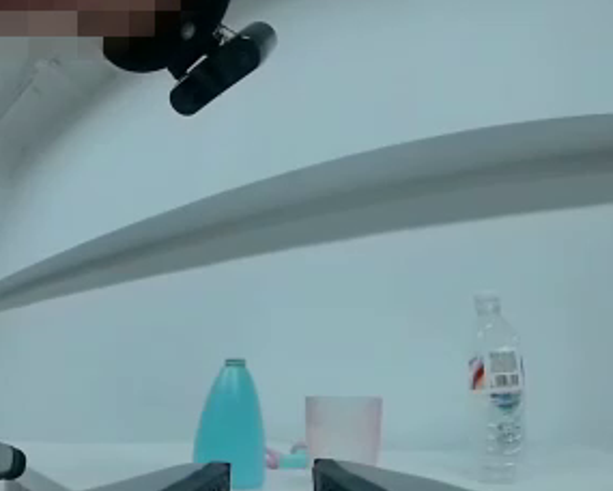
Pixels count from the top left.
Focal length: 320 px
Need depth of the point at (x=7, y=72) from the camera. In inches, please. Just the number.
86.2
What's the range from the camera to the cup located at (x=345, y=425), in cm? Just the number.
26.2
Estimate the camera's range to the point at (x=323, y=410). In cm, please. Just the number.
27.1
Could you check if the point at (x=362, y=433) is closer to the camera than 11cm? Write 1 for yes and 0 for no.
0
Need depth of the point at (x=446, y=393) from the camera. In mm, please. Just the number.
676
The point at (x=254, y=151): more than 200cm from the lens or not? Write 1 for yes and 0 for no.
0
